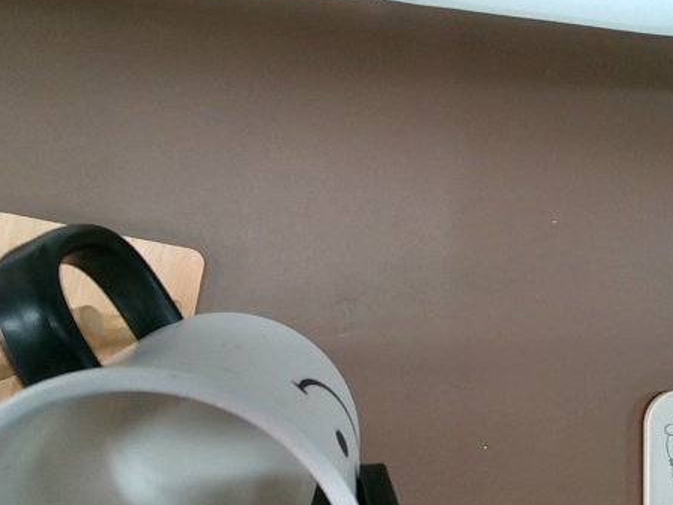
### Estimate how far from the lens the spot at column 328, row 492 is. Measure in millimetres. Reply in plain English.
The range from the camera to the spot at column 328, row 492 is 122 millimetres.

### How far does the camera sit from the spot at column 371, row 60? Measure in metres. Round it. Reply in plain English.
The spot at column 371, row 60 lies at roughly 0.53 metres from the camera.

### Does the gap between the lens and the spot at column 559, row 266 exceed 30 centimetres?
yep

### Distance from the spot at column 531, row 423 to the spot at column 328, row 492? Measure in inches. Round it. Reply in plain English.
The direct distance between the spot at column 328, row 492 and the spot at column 531, row 423 works out to 18 inches.

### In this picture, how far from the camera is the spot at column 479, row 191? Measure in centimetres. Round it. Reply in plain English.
The camera sees the spot at column 479, row 191 at a depth of 53 centimetres.

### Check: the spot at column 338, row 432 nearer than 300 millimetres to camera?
yep

